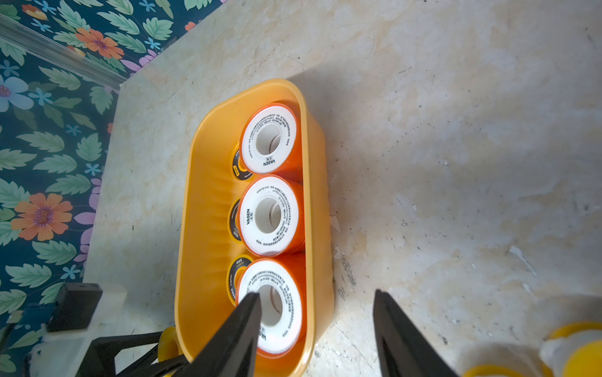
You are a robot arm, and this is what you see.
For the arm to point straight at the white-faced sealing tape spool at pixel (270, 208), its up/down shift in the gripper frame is 20 mm down.
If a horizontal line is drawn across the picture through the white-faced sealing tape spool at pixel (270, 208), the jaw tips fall below it.
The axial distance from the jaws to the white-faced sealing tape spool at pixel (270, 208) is 106 mm.
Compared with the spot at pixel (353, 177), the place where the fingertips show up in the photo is lower.
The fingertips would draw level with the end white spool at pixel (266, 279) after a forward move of 62 mm.
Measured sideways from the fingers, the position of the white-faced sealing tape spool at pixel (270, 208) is 37 mm left.
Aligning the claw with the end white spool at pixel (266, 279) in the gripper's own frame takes 36 mm left and 57 mm down.
